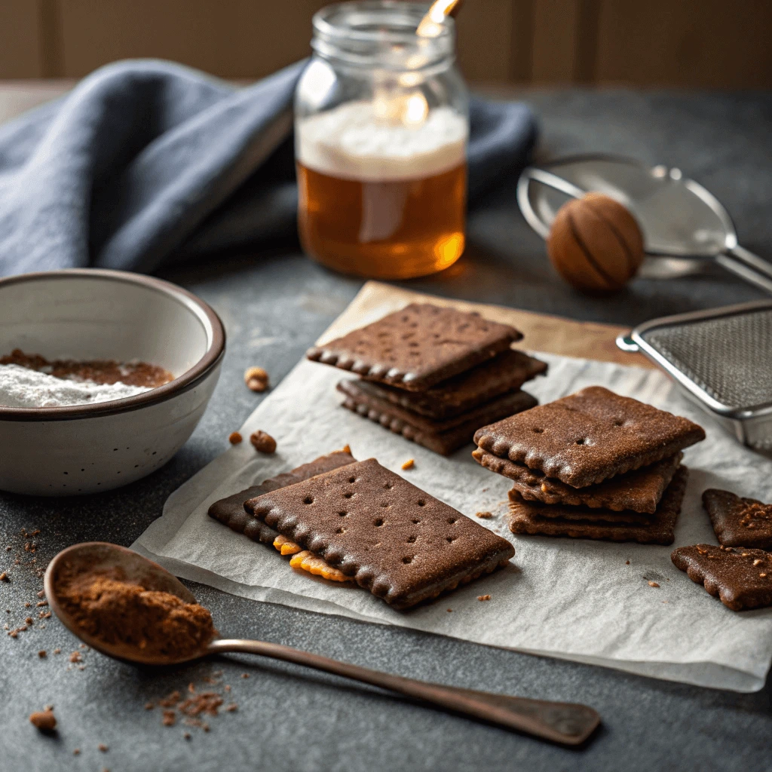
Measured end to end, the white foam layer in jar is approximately 7.0cm.
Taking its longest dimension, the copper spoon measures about 15.5cm.
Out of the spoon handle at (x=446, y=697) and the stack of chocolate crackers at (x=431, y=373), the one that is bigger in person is the spoon handle.
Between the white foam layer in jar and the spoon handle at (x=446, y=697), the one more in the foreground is the spoon handle.
